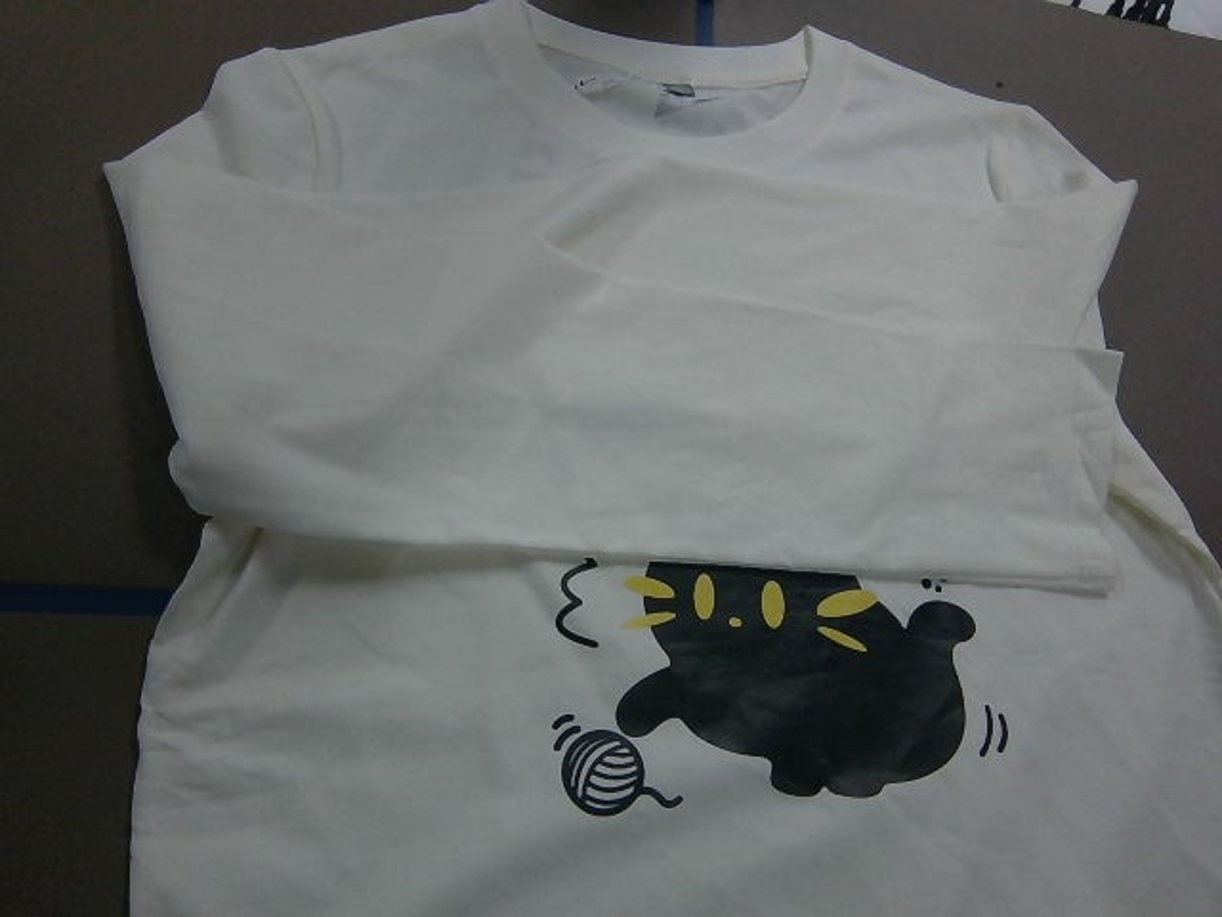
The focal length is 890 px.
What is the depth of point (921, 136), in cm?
49.6
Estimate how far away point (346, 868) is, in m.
0.304
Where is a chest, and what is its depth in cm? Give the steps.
Position in the image: (571, 381)
Opposite edges: (172, 458), (1150, 458)
Span in pixels = 1150 - 172 = 978 px
Physical span ~ 45.3 cm
Depth = focal length * physical span / span in pixels = 890 * 45.3 / 978 = 41.2 cm
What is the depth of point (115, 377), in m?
0.346
